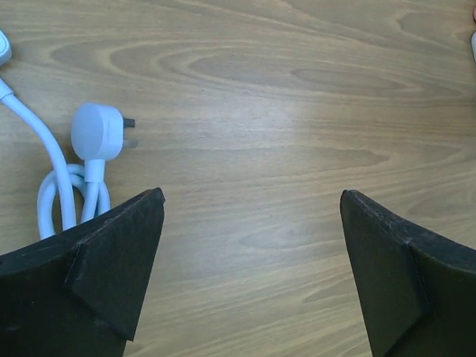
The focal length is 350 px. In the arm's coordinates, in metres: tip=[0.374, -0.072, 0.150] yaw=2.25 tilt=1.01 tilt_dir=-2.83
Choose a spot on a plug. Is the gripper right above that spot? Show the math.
Plug: pixel (97, 125)
Going straight down, the gripper lands at: (171, 182)
Error right in the image ≈ -0.054 m
Error up in the image ≈ 0.037 m
Image right, in the arm's axes = (cos(yaw), sin(yaw)) = (cos(2.25), sin(2.25)) = (-0.628, 0.778)
Image up, in the arm's axes = (-sin(yaw), cos(yaw)) = (-0.778, -0.628)
Move = error right * image right + error up * image up = -0.054 * (-0.628, 0.778) + 0.037 * (-0.778, -0.628) = (0.005, -0.065) m
New position = tip + move = (0.374, -0.072) + (0.005, -0.065) = (0.379, -0.137) m
Length of the move = sqrt(0.005^2 + (-0.065)^2) = 0.065 m
Lined up (within 0.02 m)? 0.065 >= 0.02, so no
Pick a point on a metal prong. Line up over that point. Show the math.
Metal prong: pixel (132, 124)
Going straight down, the gripper lands at: (171, 182)
Error right in the image ≈ -0.029 m
Error up in the image ≈ 0.042 m
Image right, in the arm's axes = (cos(yaw), sin(yaw)) = (cos(2.25), sin(2.25)) = (-0.628, 0.778)
Image up, in the arm's axes = (-sin(yaw), cos(yaw)) = (-0.778, -0.628)
Move = error right * image right + error up * image up = -0.029 * (-0.628, 0.778) + 0.042 * (-0.778, -0.628) = (-0.014, -0.049) m
New position = tip + move = (0.374, -0.072) + (-0.014, -0.049) = (0.360, -0.121) m
Length of the move = sqrt((-0.014)^2 + (-0.049)^2) = 0.051 m
Lined up to begin with (within 0.02 m)? 0.051 >= 0.02, so no
